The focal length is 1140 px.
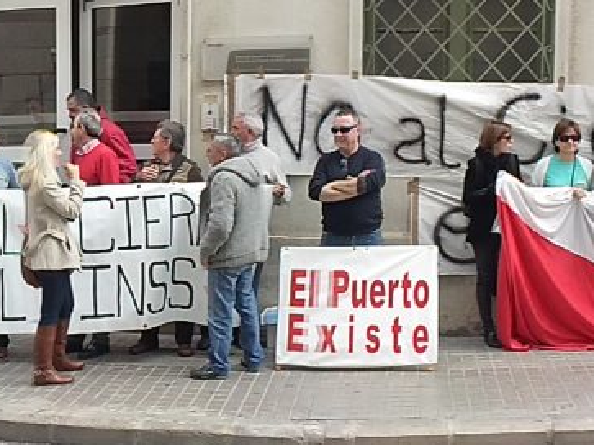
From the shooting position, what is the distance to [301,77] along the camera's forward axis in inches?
352

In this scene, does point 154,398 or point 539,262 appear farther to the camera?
point 539,262

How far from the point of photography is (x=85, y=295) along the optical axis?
809 centimetres

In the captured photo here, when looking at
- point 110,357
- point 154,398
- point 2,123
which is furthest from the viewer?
point 2,123

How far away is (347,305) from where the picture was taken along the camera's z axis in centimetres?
765

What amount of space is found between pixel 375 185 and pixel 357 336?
1.05 metres

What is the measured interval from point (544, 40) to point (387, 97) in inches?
56.4

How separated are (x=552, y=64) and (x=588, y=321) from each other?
7.23 feet

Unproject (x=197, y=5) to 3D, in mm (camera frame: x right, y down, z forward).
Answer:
(-827, -1801, 9479)

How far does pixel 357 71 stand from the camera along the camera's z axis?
29.9 ft

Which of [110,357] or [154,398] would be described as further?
[110,357]

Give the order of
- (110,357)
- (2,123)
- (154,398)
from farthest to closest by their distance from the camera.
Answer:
(2,123) > (110,357) > (154,398)

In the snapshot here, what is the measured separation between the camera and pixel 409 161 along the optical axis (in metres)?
9.00

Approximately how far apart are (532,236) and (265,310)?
2.07m

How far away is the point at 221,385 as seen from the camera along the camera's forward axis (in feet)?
23.9

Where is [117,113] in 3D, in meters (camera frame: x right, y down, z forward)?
(-1.64, -0.99, 10.41)

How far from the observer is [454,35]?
9.23 metres

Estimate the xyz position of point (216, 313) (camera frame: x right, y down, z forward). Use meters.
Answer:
(-0.52, 0.59, 7.47)

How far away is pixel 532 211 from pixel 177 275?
2.63 m

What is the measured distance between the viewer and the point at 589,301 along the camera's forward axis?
8412 mm

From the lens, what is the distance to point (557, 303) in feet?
27.4

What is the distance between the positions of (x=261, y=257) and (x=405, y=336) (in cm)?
112

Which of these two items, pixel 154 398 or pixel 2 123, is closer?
pixel 154 398
